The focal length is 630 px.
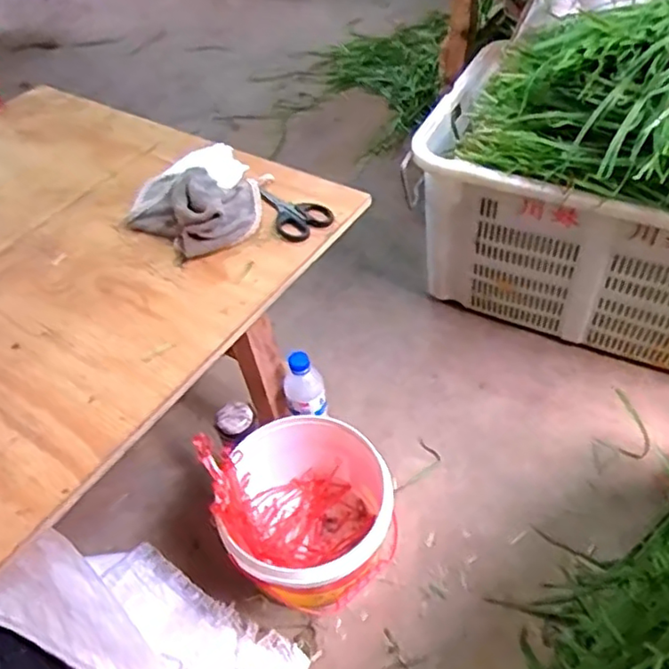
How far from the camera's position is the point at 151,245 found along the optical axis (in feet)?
2.235

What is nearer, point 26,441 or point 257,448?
point 26,441

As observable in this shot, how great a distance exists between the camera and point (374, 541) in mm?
812

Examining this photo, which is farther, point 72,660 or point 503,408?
point 503,408

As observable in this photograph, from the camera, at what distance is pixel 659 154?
82.9cm

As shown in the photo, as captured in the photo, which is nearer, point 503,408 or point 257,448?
point 257,448

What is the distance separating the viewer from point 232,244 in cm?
67.6

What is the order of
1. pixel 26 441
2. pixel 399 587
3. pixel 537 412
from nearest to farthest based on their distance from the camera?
pixel 26 441, pixel 399 587, pixel 537 412

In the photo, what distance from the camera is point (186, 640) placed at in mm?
893

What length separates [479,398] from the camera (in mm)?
1162

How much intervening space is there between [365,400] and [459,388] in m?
0.178

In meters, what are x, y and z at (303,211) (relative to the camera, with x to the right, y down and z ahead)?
(-0.034, -0.138, 0.702)

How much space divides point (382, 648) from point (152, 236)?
0.642 meters

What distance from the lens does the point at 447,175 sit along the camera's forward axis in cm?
105.8

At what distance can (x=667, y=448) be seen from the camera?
41.51 inches

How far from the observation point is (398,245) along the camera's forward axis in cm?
137.3

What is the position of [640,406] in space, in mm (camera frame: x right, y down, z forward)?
(543, 127, 1115)

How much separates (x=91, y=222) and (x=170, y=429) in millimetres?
508

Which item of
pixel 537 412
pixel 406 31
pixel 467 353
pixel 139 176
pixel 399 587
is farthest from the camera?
pixel 406 31

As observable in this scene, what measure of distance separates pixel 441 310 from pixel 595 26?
59.5cm

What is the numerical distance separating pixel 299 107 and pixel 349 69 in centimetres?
31.6

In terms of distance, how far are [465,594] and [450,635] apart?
6.5 centimetres

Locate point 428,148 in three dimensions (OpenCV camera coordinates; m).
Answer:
(0.158, -0.314, 1.059)
